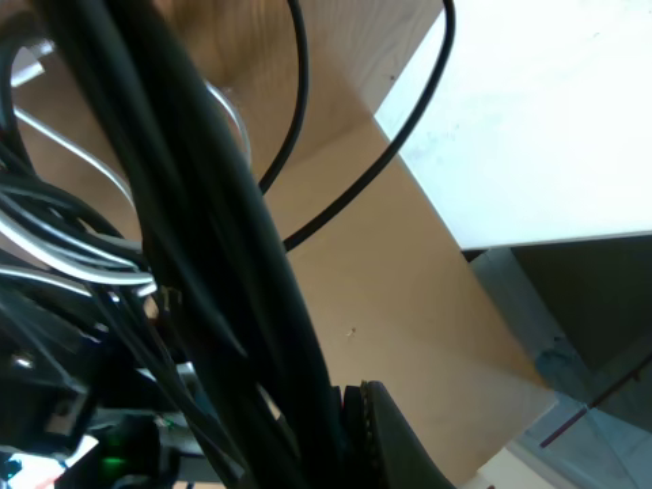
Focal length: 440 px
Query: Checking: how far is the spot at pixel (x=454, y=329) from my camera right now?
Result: 93.9 cm
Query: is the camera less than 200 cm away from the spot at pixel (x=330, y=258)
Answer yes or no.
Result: yes
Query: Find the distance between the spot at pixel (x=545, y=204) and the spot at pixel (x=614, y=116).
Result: 20.1 cm
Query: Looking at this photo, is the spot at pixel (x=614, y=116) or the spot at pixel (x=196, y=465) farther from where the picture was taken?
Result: the spot at pixel (x=614, y=116)
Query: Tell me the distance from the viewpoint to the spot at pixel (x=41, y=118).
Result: 30.2 cm
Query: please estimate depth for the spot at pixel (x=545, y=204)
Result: 61.7 cm
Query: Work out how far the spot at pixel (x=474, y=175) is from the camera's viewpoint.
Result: 73.8 cm
